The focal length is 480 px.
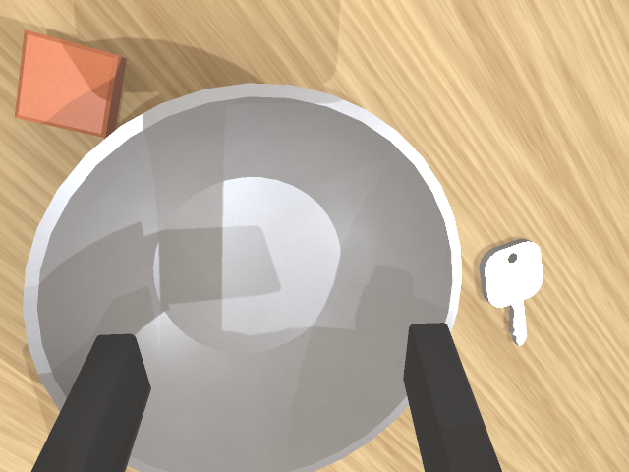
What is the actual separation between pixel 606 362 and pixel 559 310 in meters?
0.04

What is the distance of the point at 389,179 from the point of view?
13.8 cm

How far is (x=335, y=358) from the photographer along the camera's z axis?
0.16 meters

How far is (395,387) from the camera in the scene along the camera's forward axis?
151 millimetres

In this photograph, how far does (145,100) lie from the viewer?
13.7cm

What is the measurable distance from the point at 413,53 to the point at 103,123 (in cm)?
9.4

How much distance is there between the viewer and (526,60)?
6.40 inches

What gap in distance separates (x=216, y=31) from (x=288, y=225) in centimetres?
6.0

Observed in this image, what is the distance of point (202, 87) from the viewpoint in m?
0.14

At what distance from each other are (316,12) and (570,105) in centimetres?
9.7

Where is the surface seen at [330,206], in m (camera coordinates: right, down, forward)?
(0.005, -0.009, 0.154)

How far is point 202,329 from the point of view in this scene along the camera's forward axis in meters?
0.16

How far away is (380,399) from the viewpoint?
0.500 feet

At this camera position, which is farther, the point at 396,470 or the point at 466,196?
the point at 396,470

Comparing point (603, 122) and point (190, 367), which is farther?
point (603, 122)

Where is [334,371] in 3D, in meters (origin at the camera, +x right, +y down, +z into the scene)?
(0.007, 0.045, 0.162)

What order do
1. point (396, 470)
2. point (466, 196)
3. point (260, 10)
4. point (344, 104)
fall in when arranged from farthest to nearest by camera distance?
point (396, 470) > point (466, 196) > point (260, 10) > point (344, 104)
